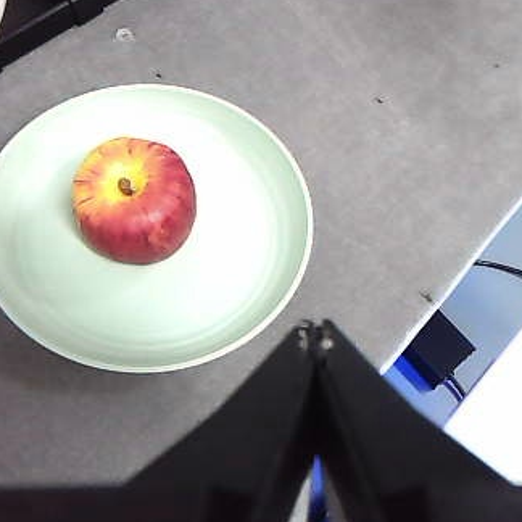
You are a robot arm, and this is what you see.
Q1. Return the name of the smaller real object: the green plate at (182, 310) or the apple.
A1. the apple

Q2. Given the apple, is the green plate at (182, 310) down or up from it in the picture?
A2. down

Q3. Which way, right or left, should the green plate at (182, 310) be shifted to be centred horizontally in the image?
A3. right

